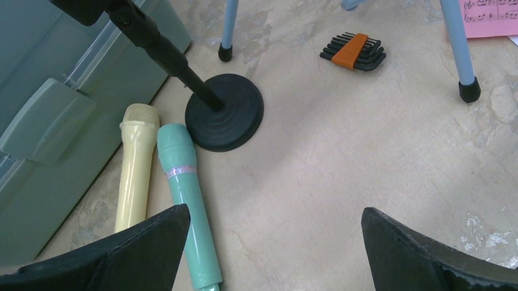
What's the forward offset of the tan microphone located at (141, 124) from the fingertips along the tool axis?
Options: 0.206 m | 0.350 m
0.206 m

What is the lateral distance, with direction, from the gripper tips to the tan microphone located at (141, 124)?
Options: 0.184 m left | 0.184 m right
0.184 m left

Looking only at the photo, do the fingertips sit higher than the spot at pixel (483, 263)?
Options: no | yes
yes

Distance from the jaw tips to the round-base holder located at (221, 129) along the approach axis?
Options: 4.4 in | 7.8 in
7.8 in

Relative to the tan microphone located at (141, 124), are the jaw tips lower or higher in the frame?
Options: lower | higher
lower

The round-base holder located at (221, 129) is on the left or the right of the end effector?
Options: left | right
left

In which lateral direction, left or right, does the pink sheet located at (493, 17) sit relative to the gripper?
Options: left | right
right

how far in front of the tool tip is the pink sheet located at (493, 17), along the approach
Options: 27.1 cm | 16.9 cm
27.1 cm

